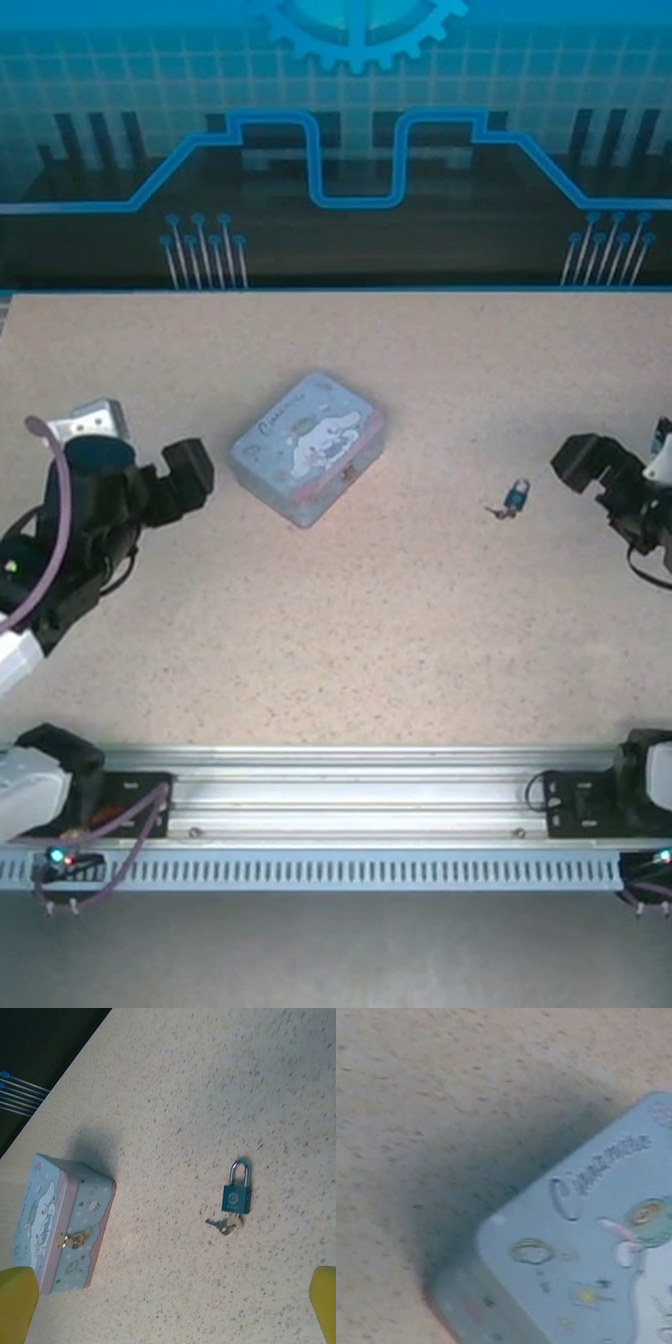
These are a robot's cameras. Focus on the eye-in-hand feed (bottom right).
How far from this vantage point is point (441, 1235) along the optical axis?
1.186ft

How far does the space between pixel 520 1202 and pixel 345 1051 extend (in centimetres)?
16.8

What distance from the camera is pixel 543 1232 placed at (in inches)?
11.71

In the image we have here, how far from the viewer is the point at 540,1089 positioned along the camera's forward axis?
45.2 cm

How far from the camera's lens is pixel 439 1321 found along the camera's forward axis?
1.100 ft

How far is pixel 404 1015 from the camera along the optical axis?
432 mm

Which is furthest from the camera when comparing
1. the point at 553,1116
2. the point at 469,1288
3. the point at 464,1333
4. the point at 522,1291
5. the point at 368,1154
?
the point at 553,1116

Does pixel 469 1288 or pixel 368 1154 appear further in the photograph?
pixel 368 1154

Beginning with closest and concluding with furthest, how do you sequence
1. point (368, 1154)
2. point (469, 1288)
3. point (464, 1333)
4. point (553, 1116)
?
point (469, 1288)
point (464, 1333)
point (368, 1154)
point (553, 1116)

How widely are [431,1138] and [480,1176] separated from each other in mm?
38

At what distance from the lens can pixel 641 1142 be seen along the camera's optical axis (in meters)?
0.355

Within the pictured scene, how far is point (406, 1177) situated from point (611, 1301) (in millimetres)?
140

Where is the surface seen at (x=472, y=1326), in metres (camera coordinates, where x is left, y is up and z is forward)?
(0.016, -0.074, 0.314)

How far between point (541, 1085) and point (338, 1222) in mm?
186

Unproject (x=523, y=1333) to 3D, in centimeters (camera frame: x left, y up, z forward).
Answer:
(-0.8, -6.9, 28.5)

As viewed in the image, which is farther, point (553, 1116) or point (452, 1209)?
point (553, 1116)

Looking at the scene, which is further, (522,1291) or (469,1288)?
(469,1288)

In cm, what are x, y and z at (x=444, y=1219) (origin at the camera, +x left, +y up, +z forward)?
(3.5, -2.5, 36.8)

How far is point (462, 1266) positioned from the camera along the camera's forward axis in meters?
0.295

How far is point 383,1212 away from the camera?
35.3cm

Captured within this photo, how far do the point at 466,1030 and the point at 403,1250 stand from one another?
178 mm

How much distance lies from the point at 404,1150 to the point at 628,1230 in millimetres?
138

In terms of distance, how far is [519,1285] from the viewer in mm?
279
